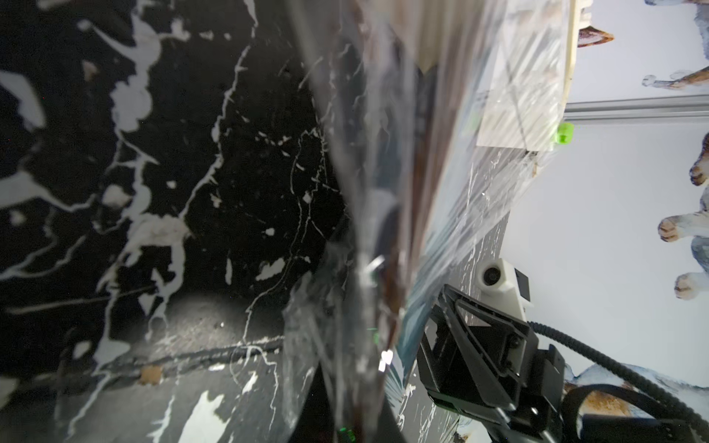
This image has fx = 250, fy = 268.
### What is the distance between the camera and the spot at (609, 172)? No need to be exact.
approximately 529 millimetres

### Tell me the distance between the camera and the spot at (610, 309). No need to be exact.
approximately 494 millimetres

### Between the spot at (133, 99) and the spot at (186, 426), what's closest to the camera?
the spot at (133, 99)

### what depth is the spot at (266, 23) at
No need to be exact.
approximately 93 millimetres

